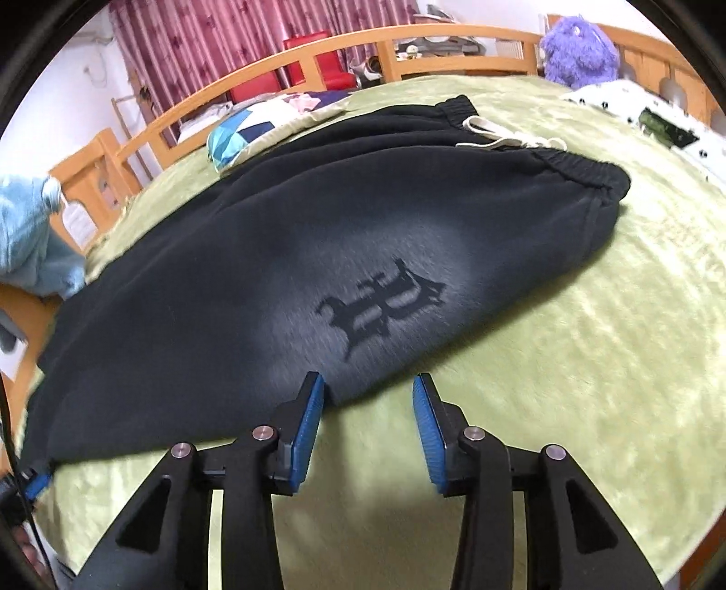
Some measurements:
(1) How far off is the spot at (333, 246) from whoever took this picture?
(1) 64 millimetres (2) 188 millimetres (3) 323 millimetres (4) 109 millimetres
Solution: 2
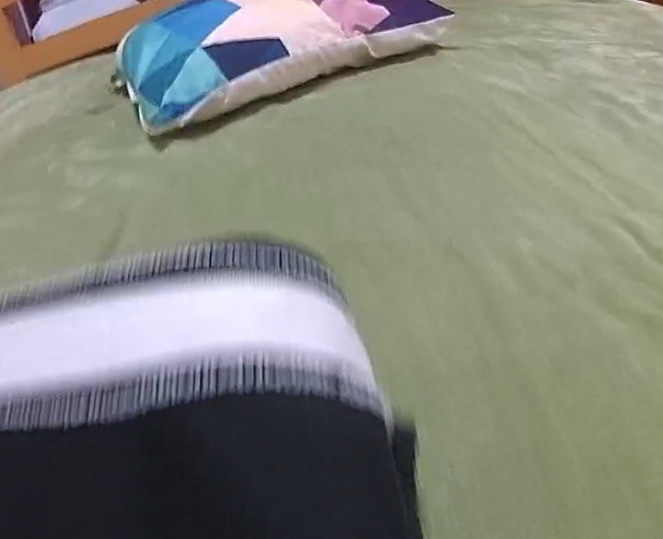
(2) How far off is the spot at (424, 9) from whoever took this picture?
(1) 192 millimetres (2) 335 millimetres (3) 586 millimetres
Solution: 3
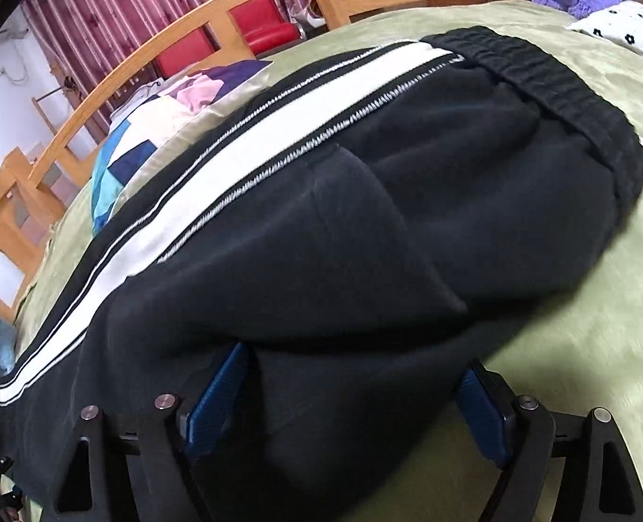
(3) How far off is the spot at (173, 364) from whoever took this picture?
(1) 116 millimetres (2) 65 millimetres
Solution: 1
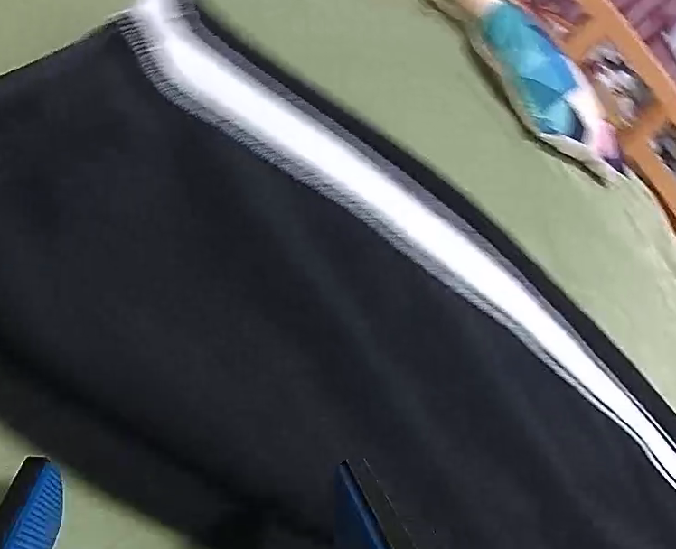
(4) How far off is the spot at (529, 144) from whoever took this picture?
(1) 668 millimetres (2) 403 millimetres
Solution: 1
